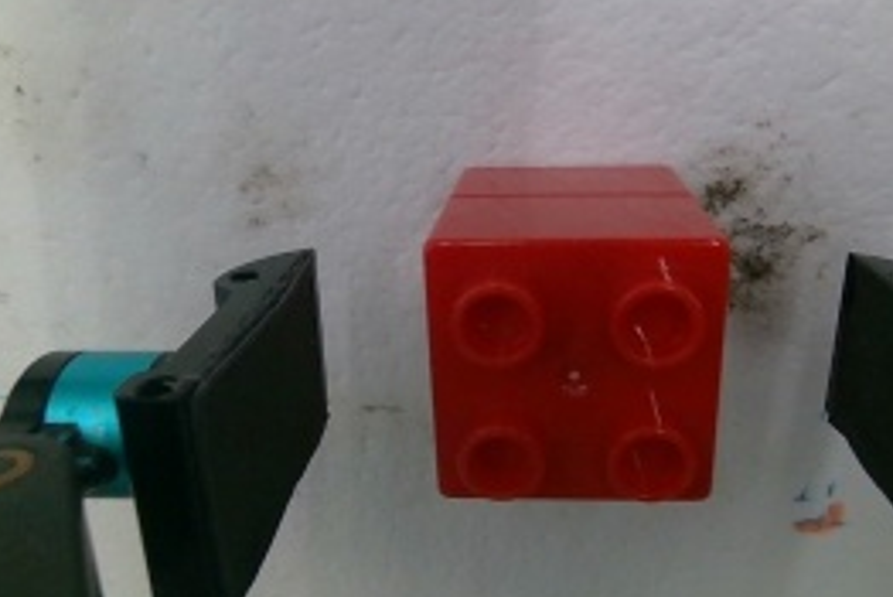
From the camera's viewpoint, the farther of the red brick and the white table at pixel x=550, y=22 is the white table.
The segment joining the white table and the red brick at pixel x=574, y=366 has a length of 2.1 inches.
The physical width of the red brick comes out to 1.2 inches.
